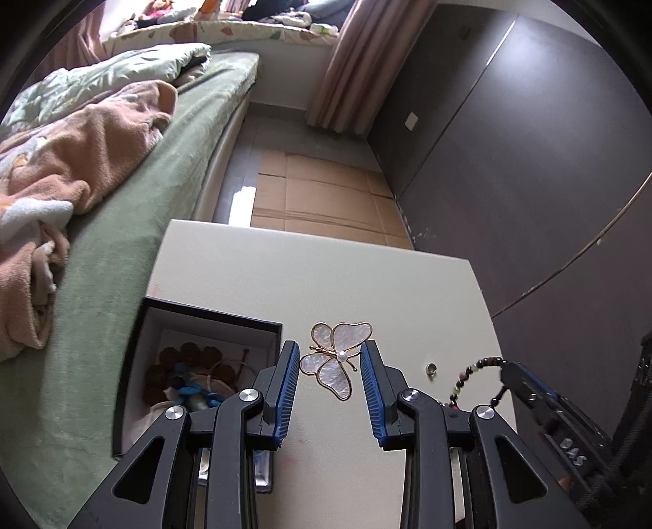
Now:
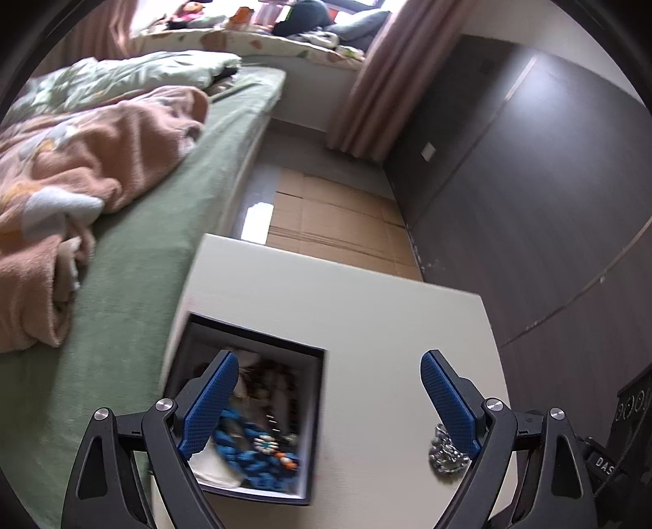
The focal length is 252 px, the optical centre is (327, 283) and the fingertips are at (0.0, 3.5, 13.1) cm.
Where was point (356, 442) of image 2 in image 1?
[332, 423]
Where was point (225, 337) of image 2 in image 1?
[184, 319]
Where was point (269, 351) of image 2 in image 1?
[230, 330]
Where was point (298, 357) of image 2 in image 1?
[258, 334]
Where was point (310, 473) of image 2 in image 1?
[271, 457]
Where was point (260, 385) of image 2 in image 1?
[226, 364]
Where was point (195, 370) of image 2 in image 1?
[161, 356]
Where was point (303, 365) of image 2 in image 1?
[267, 342]
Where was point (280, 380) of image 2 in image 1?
[248, 358]
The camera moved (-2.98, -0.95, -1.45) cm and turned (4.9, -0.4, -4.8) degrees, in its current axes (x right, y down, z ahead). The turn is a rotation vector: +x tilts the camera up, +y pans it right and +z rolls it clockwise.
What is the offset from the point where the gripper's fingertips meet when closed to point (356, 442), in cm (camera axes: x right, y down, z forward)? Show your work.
Same point in image 1: (332, 423)
Lens distortion: too large to triangulate
Estimated depth ≈ 19.3 cm
Right of the camera ≈ 2.6 cm
Down from the camera ≈ 14.3 cm
Offset = (right, down, depth) - fingertips = (2.6, 14.3, 19.3) - (0.0, 3.5, 13.1) = (2.6, 10.8, 6.2) cm
Would the fingertips close on that exact spot? no
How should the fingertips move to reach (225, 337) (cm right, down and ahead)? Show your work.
Same point in image 1: (184, 319)
Lens distortion: too large to triangulate
Estimated depth ≈ 16.8 cm
Right of the camera ≈ -7.4 cm
Down from the camera ≈ 3.9 cm
Offset = (right, down, depth) - fingertips = (-7.4, 3.9, 16.8) - (0.0, 3.5, 13.1) = (-7.4, 0.4, 3.7) cm
Would the fingertips close on that exact spot? no
